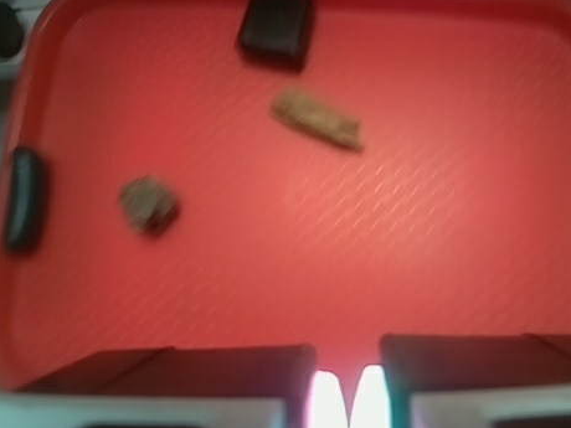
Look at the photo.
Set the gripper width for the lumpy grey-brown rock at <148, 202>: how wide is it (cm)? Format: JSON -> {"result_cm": 3.7}
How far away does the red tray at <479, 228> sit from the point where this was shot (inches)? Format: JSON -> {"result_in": 10.3}
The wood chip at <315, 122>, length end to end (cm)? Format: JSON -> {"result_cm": 6.6}
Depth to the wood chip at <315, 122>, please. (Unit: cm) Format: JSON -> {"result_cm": 26.9}
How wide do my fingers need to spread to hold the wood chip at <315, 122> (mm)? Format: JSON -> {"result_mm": 23}
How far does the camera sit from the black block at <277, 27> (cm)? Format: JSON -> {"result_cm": 26.6}
